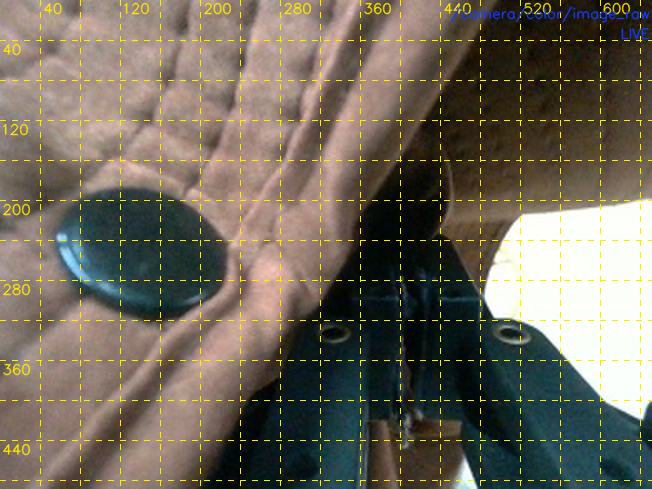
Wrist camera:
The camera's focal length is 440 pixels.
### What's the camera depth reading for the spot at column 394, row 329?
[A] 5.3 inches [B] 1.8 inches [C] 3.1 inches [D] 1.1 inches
[C]

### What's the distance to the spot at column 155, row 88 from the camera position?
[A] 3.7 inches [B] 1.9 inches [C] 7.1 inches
[A]

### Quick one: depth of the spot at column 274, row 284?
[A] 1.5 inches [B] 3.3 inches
[B]

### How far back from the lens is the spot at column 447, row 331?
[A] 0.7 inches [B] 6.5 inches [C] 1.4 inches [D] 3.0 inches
[D]

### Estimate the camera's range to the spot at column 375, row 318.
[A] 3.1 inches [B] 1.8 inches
[A]

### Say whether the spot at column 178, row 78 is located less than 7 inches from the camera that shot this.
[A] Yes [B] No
[A]

